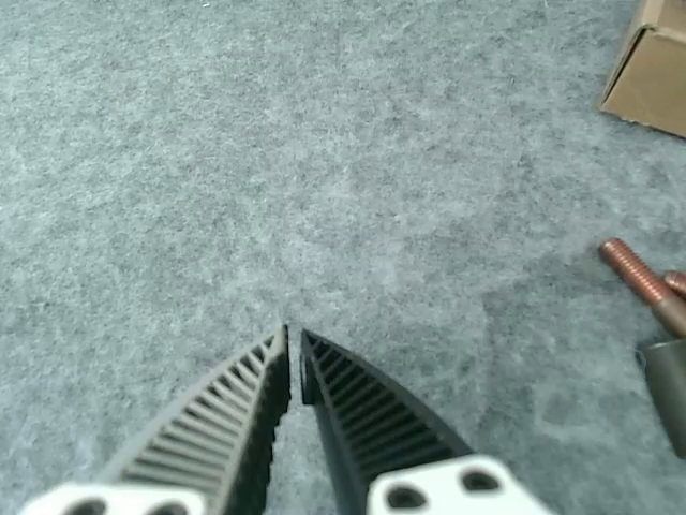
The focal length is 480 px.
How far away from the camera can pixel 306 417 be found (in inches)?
6.44

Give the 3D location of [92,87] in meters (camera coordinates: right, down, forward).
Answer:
(-0.118, -0.081, 0.229)

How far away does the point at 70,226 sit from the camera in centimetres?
20.1

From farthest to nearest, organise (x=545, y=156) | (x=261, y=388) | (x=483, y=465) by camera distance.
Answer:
(x=545, y=156) > (x=261, y=388) > (x=483, y=465)

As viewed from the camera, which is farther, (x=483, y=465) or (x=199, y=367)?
(x=199, y=367)

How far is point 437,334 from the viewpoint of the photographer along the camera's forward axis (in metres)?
0.170

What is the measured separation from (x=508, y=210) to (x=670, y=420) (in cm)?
8.6

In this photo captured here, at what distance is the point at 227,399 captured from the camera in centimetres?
9.4

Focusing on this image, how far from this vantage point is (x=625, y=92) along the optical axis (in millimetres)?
194

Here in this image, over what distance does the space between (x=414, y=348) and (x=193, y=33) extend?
0.602ft

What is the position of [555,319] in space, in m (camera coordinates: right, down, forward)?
(0.074, 0.021, 0.169)

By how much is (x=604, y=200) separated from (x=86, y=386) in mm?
203

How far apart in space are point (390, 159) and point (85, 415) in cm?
14.9

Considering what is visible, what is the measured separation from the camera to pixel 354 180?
197 millimetres

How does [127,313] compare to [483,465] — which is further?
[127,313]

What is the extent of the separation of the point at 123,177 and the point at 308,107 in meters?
0.085

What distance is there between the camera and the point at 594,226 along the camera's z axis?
7.10 inches

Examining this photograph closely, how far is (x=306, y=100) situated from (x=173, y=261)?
90 millimetres

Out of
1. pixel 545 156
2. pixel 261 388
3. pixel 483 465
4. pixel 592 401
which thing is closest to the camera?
pixel 483 465

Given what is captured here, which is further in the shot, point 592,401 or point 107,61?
point 107,61

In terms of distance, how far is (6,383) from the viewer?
0.177 m

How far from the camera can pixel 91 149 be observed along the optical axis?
0.705 ft

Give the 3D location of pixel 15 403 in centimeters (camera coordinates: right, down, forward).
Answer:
(-11.8, 5.2, 17.4)
